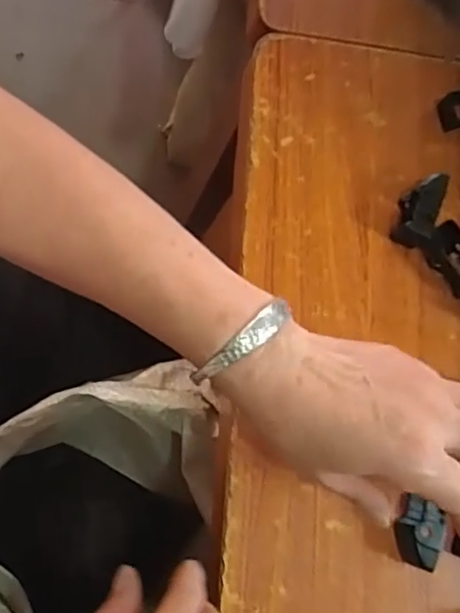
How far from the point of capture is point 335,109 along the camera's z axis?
1.452ft

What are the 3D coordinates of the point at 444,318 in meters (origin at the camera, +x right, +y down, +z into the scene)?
(0.137, 0.011, 0.430)

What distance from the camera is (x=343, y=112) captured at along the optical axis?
1.460ft

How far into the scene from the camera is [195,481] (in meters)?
0.476

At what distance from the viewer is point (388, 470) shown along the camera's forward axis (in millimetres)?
298

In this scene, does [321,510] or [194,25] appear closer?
[321,510]

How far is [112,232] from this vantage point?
29.0 cm

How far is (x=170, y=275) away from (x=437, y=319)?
8.43 inches

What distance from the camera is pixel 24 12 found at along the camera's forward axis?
3.481 feet

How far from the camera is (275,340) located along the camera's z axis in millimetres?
304

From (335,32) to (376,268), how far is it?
176 millimetres

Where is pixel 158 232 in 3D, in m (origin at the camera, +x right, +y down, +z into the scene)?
(-0.040, -0.037, 0.303)

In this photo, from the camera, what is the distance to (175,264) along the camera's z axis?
0.980 feet

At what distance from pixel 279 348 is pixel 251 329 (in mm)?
18

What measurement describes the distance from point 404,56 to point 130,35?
804 mm

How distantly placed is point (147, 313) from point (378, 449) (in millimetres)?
130

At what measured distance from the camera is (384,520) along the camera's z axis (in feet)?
1.126

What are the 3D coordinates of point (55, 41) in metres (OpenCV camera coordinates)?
(-0.345, -0.506, 1.114)

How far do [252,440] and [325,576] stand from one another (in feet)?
0.304
